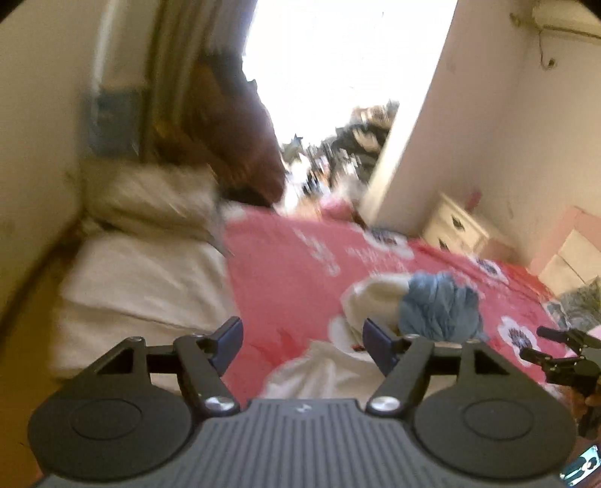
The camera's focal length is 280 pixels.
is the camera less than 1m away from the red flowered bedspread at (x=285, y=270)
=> yes
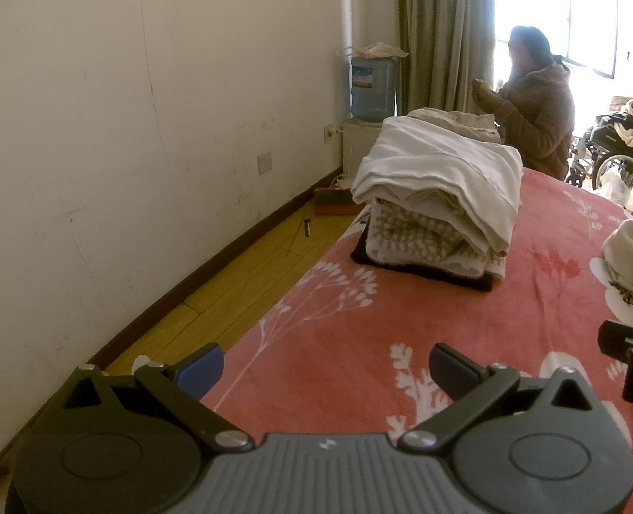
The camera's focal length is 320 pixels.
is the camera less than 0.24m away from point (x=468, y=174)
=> no
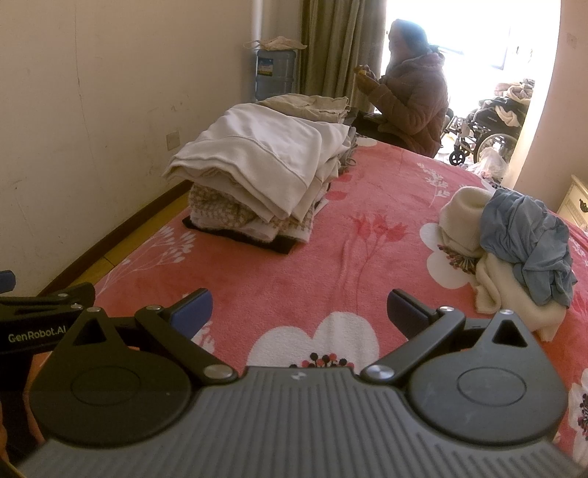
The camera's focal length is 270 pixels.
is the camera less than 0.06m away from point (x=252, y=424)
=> yes
